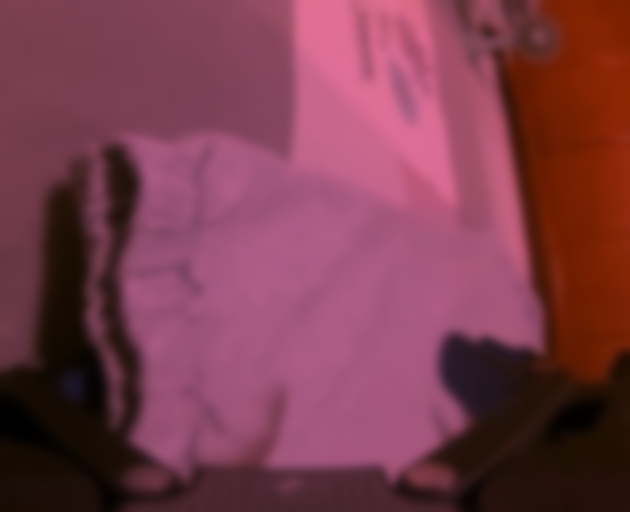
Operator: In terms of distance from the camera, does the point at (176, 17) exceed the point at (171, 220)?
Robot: yes
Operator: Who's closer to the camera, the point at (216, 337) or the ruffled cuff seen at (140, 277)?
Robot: the ruffled cuff seen at (140, 277)
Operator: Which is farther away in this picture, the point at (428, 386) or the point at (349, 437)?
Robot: the point at (428, 386)
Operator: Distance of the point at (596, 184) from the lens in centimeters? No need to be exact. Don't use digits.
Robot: one hundred twelve centimetres
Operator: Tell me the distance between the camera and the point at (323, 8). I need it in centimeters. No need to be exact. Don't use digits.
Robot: thirty centimetres
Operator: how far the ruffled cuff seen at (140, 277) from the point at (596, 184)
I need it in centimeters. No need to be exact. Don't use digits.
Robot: one hundred thirty centimetres
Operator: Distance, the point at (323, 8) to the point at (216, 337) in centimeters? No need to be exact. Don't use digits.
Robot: twenty-four centimetres
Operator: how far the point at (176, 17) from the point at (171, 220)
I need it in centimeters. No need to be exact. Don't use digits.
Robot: ten centimetres
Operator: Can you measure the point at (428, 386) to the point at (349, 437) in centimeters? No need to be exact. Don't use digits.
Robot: thirteen centimetres
